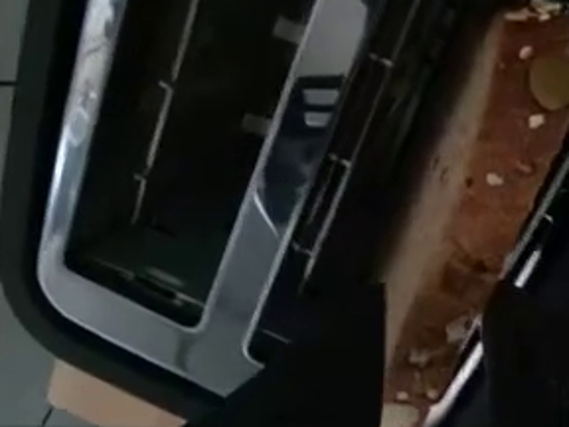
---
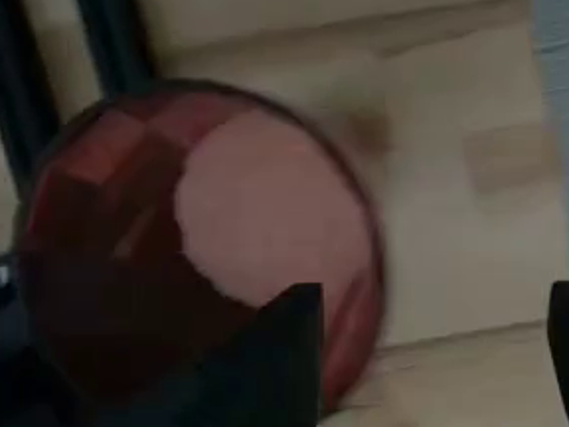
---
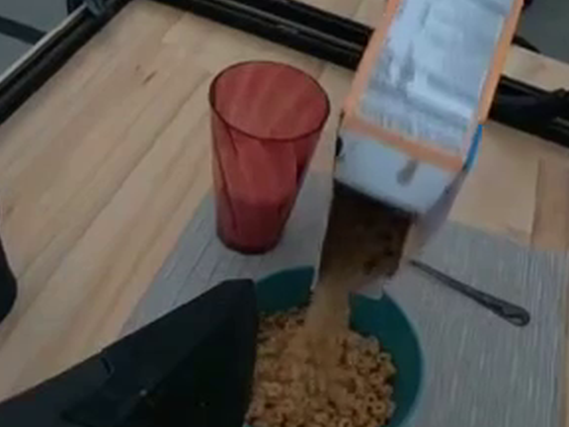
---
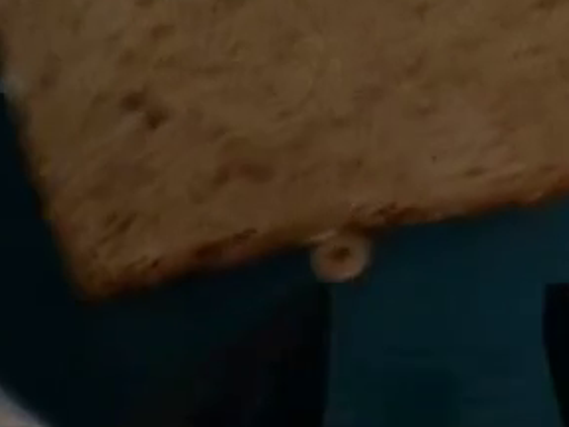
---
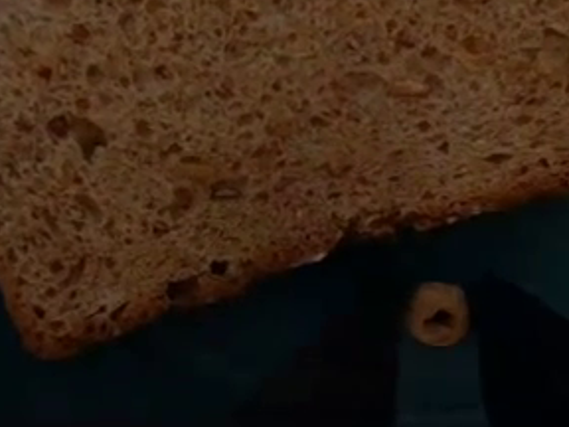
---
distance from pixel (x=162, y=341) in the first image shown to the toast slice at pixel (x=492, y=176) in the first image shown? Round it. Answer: Around 0.10 metres, point to point.
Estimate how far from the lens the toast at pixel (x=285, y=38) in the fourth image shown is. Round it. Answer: 0.11 metres, roughly.
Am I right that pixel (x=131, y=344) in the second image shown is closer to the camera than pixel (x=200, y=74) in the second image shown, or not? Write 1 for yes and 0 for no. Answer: 1
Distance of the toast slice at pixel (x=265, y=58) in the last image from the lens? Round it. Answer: Looks like 0.09 metres.
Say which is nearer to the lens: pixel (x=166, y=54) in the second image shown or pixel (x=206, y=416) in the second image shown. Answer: Going with pixel (x=206, y=416) in the second image shown.
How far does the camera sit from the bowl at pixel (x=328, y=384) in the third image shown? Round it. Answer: 0.47 metres from the camera.
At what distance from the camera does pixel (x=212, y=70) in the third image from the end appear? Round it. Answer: The camera is 0.75 metres from pixel (x=212, y=70) in the third image from the end.
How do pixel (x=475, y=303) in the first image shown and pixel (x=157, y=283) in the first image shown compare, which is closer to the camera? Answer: The closer one is pixel (x=475, y=303) in the first image shown.
